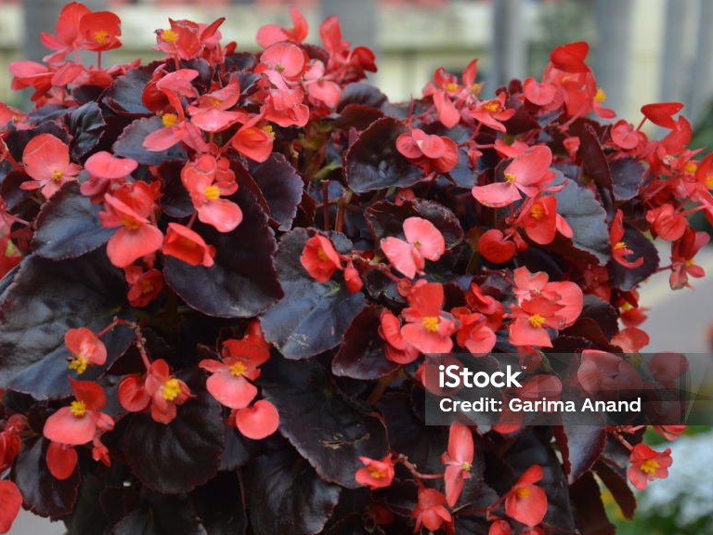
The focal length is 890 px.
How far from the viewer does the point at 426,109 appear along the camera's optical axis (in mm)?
1112

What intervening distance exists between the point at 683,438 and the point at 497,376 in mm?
2949

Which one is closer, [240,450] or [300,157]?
[240,450]

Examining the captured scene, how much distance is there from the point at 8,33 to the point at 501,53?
64.1 feet

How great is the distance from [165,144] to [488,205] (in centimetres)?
33

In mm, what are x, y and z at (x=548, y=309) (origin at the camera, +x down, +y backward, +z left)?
(41, -868, -186)

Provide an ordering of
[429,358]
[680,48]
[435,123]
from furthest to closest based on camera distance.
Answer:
[680,48], [435,123], [429,358]

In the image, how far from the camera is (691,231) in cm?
108

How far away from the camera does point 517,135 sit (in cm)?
108

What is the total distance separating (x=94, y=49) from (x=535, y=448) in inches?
26.5

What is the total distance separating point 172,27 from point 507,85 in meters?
0.46

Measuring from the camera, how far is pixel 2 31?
71.7 ft

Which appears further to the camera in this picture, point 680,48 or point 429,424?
point 680,48

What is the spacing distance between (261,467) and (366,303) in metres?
0.19

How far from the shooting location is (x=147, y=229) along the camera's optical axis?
0.80 meters

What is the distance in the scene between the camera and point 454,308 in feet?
2.86

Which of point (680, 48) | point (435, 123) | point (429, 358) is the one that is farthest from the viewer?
point (680, 48)

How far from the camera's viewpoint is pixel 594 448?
0.89m

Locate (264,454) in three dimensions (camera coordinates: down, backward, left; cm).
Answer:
(19, -88, 9)

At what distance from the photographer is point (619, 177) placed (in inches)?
42.4

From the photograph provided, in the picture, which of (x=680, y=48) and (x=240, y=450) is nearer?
(x=240, y=450)

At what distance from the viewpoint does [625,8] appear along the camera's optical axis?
9.04 metres

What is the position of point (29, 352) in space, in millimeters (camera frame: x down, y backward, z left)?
(81, -839, 312)
